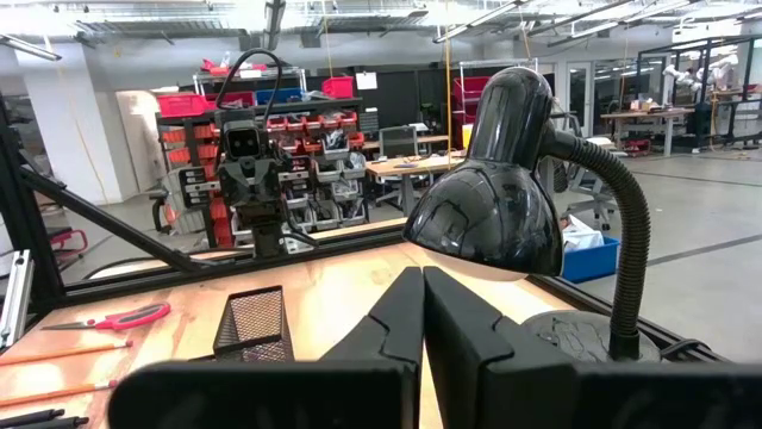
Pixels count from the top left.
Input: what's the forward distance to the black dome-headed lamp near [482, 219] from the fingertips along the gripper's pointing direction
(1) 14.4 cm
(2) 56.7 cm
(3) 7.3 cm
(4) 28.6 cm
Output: (1)
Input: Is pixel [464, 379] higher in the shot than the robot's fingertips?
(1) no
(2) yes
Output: (1)
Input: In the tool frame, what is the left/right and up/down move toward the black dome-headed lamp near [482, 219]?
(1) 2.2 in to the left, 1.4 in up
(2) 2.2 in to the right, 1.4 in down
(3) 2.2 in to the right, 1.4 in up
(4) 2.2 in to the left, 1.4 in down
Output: (2)
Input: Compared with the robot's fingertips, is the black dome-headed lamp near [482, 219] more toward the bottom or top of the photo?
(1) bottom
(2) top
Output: (2)
